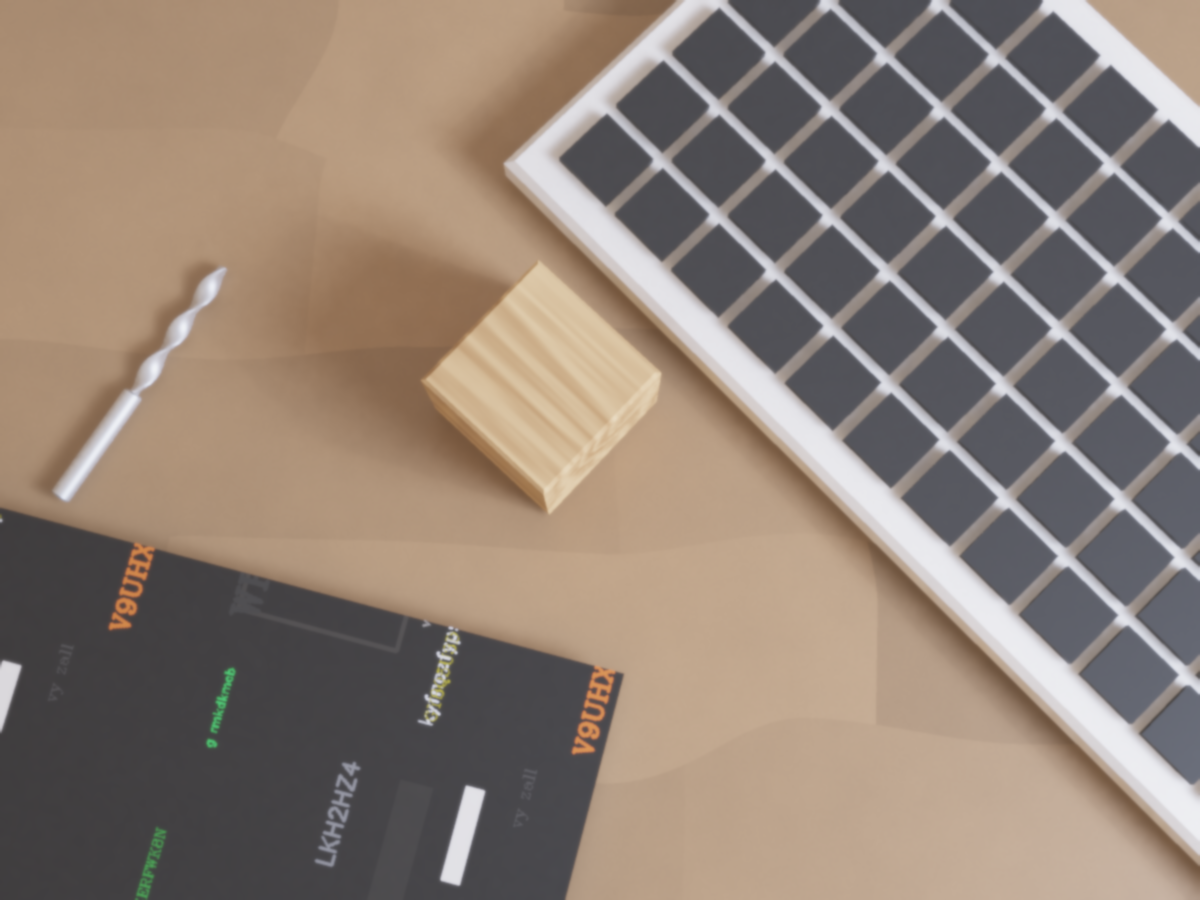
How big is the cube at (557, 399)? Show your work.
Actual size: about 4.3 cm
Edge pixels: (477, 323), (610, 449)
Apparent size = sqrt((610 - 477)^2 + (449 - 323)^2) = 183 px
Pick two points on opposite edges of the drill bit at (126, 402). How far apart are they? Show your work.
Actual size: about 6.8 cm
Edge pixels: (59, 497), (223, 267)
Apparent size = sqrt((223 - 59)^2 + (497 - 267)^2) = 282 px
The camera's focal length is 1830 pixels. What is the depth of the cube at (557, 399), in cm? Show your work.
Distance = focal length * actual size / apparent size = 1830 * 4.3 / 183 = 43.0 cm
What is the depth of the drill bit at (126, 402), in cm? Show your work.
Distance = focal length * actual size / apparent size = 1830 * 6.8 / 282 = 44.1 cm
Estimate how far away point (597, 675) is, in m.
0.424
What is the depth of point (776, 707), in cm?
43.3
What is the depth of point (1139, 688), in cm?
41.6
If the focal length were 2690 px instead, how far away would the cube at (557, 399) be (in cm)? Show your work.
Distance = focal length * actual size / apparent size = 2690 * 4.3 / 183 = 63.2 cm
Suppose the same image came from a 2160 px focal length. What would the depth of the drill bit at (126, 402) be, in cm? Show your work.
Distance = focal length * actual size / apparent size = 2160 * 6.8 / 282 = 52.1 cm
